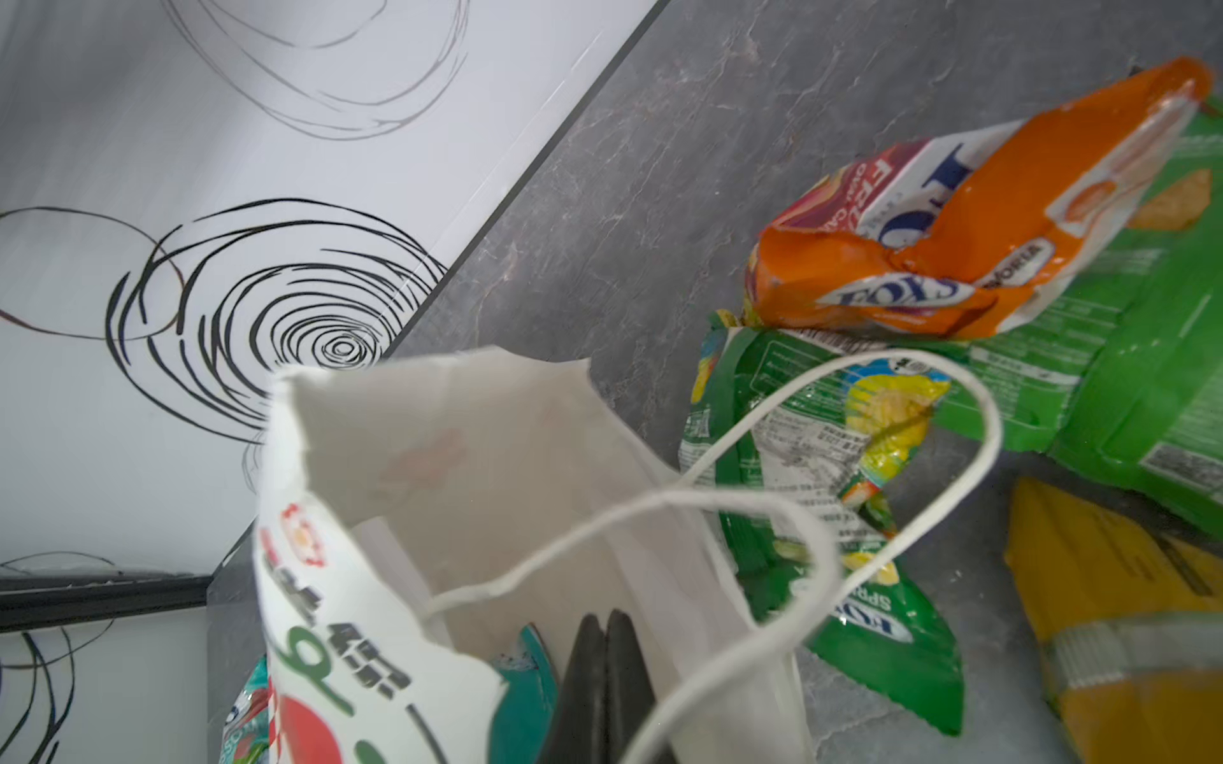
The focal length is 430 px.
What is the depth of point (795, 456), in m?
0.163
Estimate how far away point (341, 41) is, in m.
0.315
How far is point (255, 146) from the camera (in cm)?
33.4
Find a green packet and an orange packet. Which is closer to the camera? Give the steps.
Green packet: at (825, 449), depth ≈ 16.9 cm
Orange packet: at (944, 234), depth ≈ 13.7 cm
Depths: 13.7 < 16.9
Closer: orange packet
